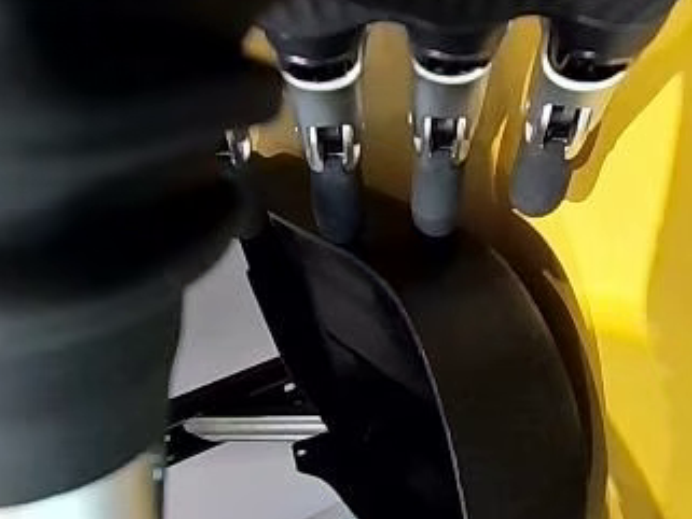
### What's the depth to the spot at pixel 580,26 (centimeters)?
9.5 cm

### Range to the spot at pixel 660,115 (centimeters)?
12.5 cm

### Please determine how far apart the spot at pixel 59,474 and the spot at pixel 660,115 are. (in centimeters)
11.5 cm

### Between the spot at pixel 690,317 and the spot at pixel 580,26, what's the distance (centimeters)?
6.9 cm

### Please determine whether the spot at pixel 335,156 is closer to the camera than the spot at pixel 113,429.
no

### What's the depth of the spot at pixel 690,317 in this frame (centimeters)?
13.3 cm

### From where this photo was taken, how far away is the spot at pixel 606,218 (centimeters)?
15.1 cm

